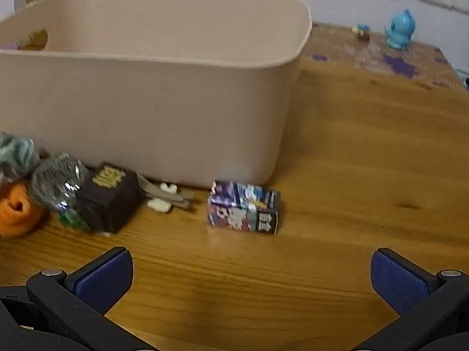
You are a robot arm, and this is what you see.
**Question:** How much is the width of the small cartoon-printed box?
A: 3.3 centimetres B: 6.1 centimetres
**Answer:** A

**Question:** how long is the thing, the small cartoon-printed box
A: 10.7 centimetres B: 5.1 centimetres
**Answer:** B

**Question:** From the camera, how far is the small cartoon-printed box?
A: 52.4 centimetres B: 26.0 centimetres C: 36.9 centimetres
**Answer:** B

